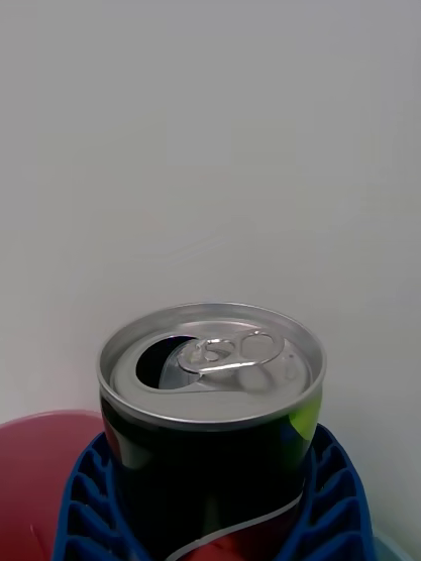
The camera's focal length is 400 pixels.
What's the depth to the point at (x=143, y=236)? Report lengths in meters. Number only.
0.245
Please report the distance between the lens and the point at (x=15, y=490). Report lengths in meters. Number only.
0.314
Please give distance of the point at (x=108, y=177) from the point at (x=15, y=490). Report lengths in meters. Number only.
0.264
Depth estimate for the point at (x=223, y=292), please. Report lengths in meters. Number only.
0.230
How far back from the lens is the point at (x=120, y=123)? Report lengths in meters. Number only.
0.229
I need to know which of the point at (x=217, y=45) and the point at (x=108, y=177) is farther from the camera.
point at (x=108, y=177)
